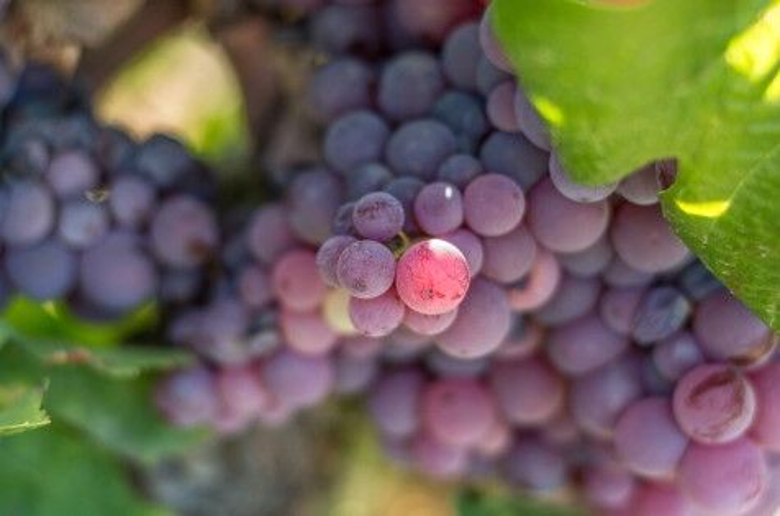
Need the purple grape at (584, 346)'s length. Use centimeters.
1.4 cm.
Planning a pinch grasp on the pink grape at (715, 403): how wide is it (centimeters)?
1.4 cm.
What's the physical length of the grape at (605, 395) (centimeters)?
1.6 cm.
